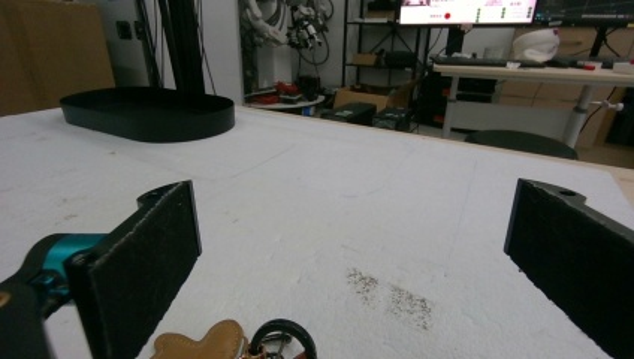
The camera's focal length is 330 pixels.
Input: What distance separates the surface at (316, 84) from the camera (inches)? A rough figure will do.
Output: Its depth is about 139in.
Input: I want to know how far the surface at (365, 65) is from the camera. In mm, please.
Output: Approximately 3213mm.
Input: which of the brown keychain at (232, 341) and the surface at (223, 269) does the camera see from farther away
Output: It's the surface at (223, 269).
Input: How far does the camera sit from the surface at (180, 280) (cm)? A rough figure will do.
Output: Approximately 8cm.
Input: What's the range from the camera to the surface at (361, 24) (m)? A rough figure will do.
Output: I'd estimate 3.07m.
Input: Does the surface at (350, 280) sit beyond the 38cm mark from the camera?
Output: No.
